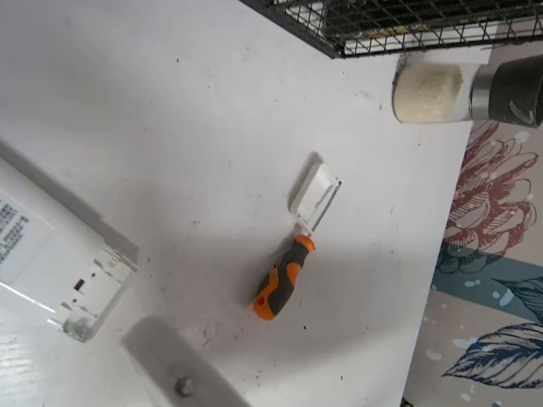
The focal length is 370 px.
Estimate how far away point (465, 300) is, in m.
0.66
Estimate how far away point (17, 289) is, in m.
0.18
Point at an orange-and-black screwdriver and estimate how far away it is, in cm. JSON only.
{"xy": [283, 277], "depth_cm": 31.3}
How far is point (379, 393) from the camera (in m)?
0.58
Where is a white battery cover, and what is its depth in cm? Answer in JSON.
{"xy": [316, 191], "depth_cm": 34.9}
